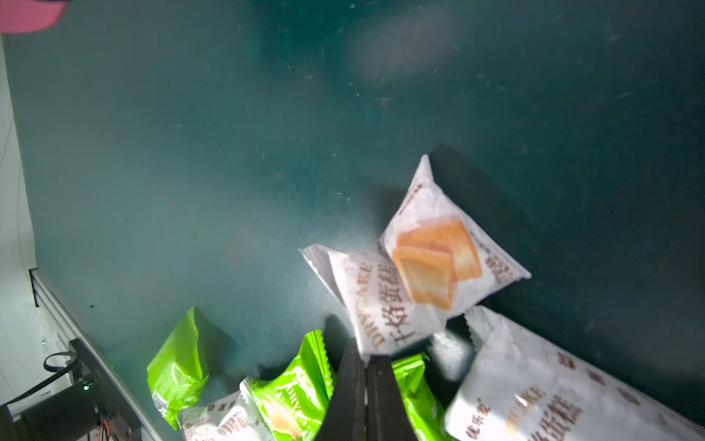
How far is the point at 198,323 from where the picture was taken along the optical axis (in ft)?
0.66

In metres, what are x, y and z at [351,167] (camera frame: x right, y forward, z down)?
(-0.003, 0.119, -0.022)

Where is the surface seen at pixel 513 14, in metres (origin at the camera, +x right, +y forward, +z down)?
(0.053, 0.083, -0.064)

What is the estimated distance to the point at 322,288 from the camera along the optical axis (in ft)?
0.45

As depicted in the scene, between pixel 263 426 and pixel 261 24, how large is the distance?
0.22 m

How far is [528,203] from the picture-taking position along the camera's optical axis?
8.8 centimetres

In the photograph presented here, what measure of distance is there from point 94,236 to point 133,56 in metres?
0.21

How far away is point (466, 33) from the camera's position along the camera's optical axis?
3.56 inches

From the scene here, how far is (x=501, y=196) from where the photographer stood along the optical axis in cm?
9.2

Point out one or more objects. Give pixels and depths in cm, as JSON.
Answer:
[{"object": "white biscuit-printed packet", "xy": [401, 292], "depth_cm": 8.5}]

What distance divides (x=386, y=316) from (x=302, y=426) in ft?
0.30

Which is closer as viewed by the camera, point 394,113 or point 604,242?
point 604,242

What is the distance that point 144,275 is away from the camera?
0.783 feet

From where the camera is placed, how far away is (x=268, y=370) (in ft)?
0.55

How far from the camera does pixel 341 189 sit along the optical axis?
0.12m

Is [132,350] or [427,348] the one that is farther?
[132,350]

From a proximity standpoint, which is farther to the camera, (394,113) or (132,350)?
(132,350)

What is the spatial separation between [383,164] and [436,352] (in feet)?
0.27
